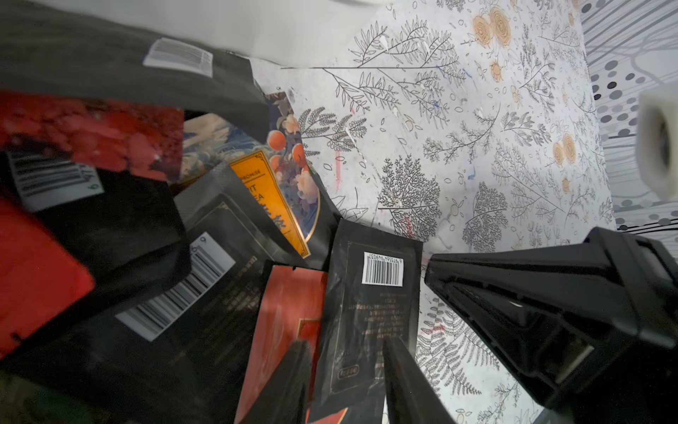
Find the distance between the spot at pixel [548, 34] and the camera.
[1] 32.1 centimetres [2] 15.9 centimetres [3] 64.5 centimetres
[1] 32.1 centimetres
Range to the spot at pixel [517, 87]?
[1] 26.3 centimetres [2] 114.4 centimetres [3] 54.9 centimetres
[1] 26.3 centimetres
Please tell me whether the spot at pixel [340, 92] or the spot at pixel [293, 17] is farther from the camera.
[1] the spot at pixel [340, 92] [2] the spot at pixel [293, 17]
[1] the spot at pixel [340, 92]
is the spot at pixel [481, 363] further away than 40 centimetres from cam
[1] No [2] Yes
[1] No
What distance separates the spot at pixel [293, 17] from the spot at pixel [517, 87]?
[1] 17.2 centimetres [2] 28.0 centimetres
[2] 28.0 centimetres
Which lies at a shorter distance from the camera: the spot at pixel [585, 158] or the spot at pixel [433, 218]?
[1] the spot at pixel [433, 218] [2] the spot at pixel [585, 158]
[1] the spot at pixel [433, 218]
Checking: how far is the spot at pixel [548, 34] from the spot at pixel [481, 363]?
[1] 39.8 centimetres [2] 8.4 centimetres [3] 23.7 centimetres [4] 14.1 centimetres
[1] 39.8 centimetres
what is distance between the spot at pixel [340, 92] and the spot at pixel [433, 218]
[1] 10.6 centimetres [2] 7.5 centimetres
[1] 10.6 centimetres
